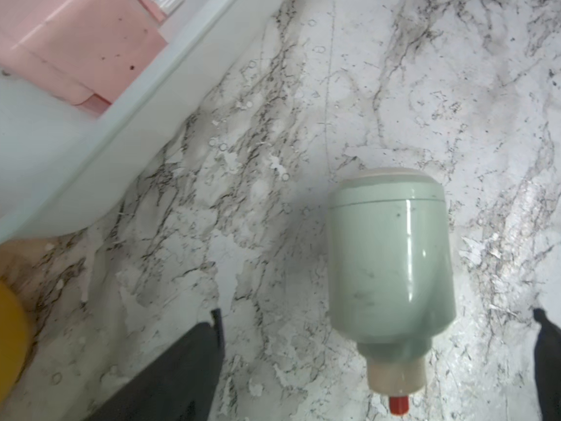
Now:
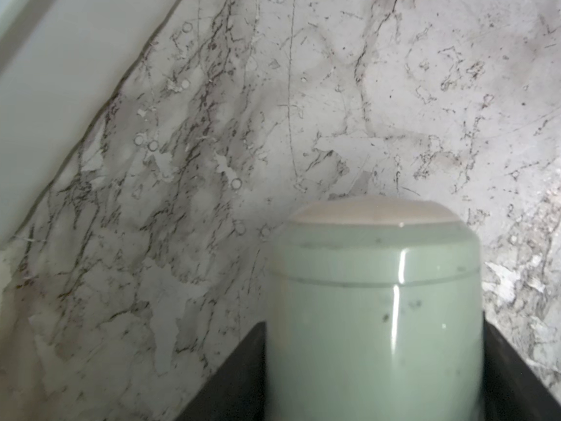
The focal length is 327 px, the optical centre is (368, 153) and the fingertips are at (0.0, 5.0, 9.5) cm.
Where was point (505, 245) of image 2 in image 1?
[475, 225]
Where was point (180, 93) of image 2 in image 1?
[245, 110]
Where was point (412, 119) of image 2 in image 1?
[412, 138]
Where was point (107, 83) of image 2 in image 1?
[198, 100]
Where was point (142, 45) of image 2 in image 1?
[223, 74]
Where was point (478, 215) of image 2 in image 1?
[457, 204]
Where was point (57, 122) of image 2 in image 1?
[168, 124]
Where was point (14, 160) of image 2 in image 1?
[139, 148]
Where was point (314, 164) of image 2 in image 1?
[343, 165]
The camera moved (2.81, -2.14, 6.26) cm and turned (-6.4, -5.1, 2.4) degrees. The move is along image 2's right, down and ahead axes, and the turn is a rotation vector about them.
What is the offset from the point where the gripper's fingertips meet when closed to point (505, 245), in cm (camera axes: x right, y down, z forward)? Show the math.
In image 1: (475, 225)
Lens distortion: small
With the camera's turn undone = (475, 225) rotated by (6.4, 5.1, -2.4) degrees = (508, 184)
Parallax in y = 184 - 245 = -61 px
Pixels from centre = 184 - 153 = 31 px
Depth = (focal length × move down - pixels from centre × move ahead) / parallax = (327 × (-2.14) - 31 × 6.26) / (-61) = (-699.78 - 194.06) / (-61) = -893.84 / (-61) = 14.7 cm
Right of the camera ≈ 6.2 cm
Down from the camera ≈ 3.8 cm
From the fingertips = (right, down, depth) - fingertips = (6.2, 3.8, 14.7) - (0.0, 5.0, 9.5) = (6.2, -1.2, 5.2) cm
Would closing now pinch that exact spot? no
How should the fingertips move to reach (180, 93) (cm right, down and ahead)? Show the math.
In image 1: (245, 110)
Lens distortion: small
With the camera's turn undone = (245, 110) rotated by (6.4, 5.1, -2.4) degrees = (273, 79)
Parallax in x = 273 - 180 = 93 px
Pixels from centre = 273 - 368 = -95 px
Depth = (focal length × move right - pixels from centre × move ahead) / parallax = (327 × 2.81 - (-95) × 6.26) / 93 = (918.87 - (-594.7)) / 93 = 1513.57 / 93 = 16.3 cm
Right of the camera ≈ -9.5 cm
Down from the camera ≈ -2.8 cm
From the fingertips = (right, down, depth) - fingertips = (-9.5, -2.8, 16.3) - (0.0, 5.0, 9.5) = (-9.5, -7.8, 6.8) cm
Would closing now pinch that exact spot? no
